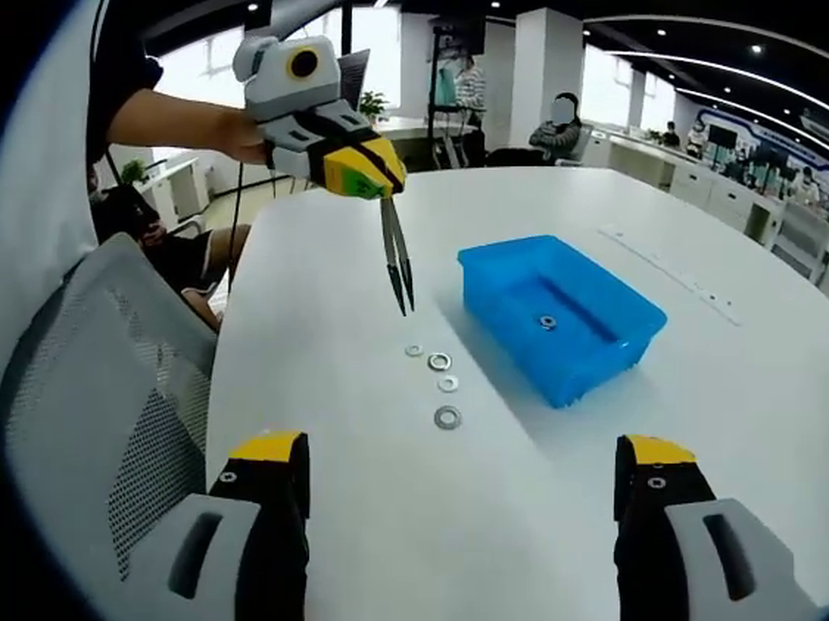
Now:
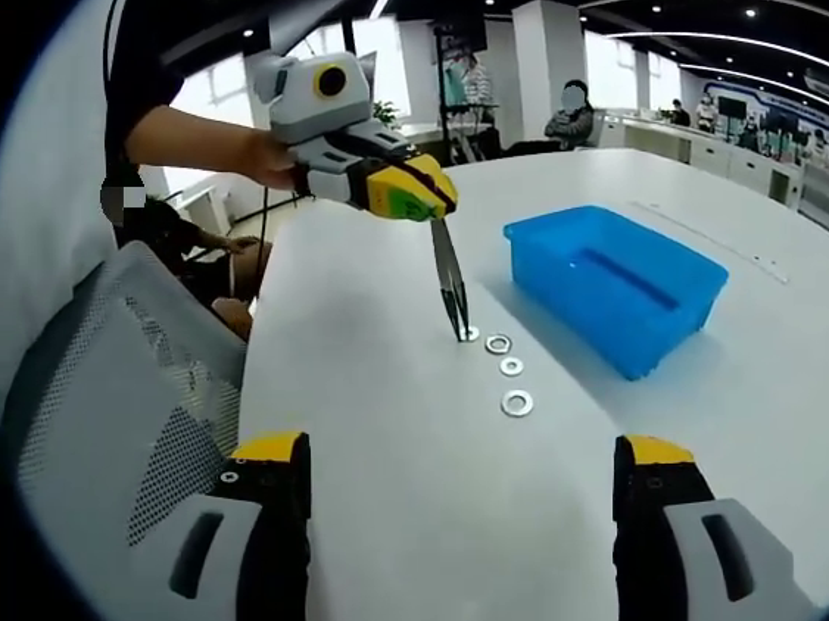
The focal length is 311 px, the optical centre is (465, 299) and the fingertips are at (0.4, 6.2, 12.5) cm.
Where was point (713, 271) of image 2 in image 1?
[652, 313]
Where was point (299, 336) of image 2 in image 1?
[265, 334]
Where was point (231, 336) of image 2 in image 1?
[203, 327]
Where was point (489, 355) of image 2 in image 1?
[430, 370]
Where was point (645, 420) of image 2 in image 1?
[566, 446]
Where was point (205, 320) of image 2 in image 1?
[179, 310]
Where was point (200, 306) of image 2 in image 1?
[176, 297]
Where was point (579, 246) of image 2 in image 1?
[530, 274]
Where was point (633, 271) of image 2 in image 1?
[580, 302]
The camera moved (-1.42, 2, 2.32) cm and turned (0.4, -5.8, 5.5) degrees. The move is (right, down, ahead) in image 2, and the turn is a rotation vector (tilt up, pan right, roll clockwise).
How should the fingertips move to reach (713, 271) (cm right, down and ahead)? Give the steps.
Same point in image 1: (652, 313)
Lens distortion: too large to triangulate
Estimated depth ≈ 18.8 cm
Right of the camera ≈ 19.6 cm
Down from the camera ≈ -2.2 cm
Offset = (right, down, depth) - fingertips = (19.6, -2.2, 18.8) - (0.4, 6.2, 12.5) = (19.2, -8.4, 6.3) cm
If I closed now, would that point be between the fingertips? no
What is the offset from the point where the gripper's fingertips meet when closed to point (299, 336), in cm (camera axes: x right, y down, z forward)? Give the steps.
Same point in image 1: (265, 334)
Lens distortion: too large to triangulate
Estimated depth ≈ 24.9 cm
Right of the camera ≈ -14.8 cm
Down from the camera ≈ 3.3 cm
Offset = (right, down, depth) - fingertips = (-14.8, 3.3, 24.9) - (0.4, 6.2, 12.5) = (-15.2, -2.9, 12.4) cm
If I closed now, would that point be between the fingertips? no
